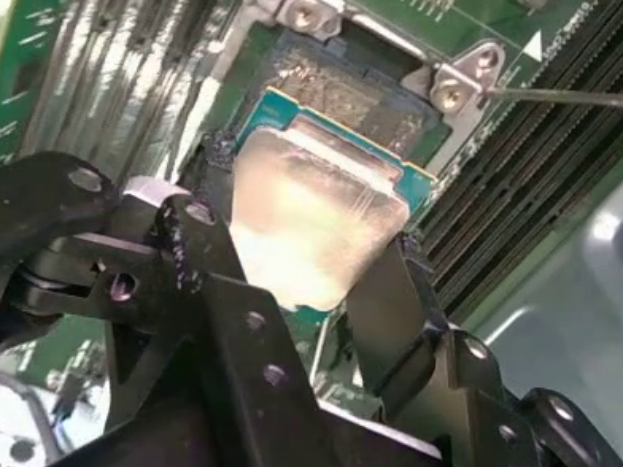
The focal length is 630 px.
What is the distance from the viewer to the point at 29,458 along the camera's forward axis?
0.279 m

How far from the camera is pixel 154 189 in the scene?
4.83 inches

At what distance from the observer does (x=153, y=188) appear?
12.3 cm

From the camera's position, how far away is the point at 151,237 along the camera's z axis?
0.362 ft

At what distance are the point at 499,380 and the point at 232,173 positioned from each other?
0.067m

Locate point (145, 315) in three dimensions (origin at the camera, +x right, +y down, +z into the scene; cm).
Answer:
(-2.8, 1.4, 10.6)

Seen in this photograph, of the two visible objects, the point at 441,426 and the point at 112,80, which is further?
the point at 112,80

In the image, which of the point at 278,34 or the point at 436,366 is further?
the point at 278,34

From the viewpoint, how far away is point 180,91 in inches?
6.90

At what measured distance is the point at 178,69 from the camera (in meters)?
0.172

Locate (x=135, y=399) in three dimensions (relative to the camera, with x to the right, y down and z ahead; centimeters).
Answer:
(-2.7, 2.6, 9.5)

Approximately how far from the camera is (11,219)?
0.084 meters

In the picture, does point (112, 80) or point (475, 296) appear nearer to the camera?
point (112, 80)

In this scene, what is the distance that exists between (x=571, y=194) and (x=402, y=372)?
106 mm

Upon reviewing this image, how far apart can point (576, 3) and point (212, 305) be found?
138 millimetres

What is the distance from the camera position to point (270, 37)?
170mm

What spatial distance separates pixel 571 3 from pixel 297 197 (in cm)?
9.2
